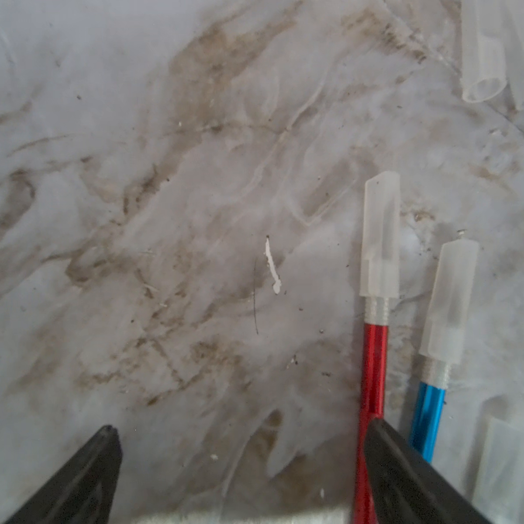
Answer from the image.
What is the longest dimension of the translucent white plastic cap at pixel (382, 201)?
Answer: 4.3 centimetres
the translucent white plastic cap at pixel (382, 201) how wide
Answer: 1.4 centimetres
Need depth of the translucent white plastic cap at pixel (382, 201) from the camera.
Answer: 10.9 centimetres
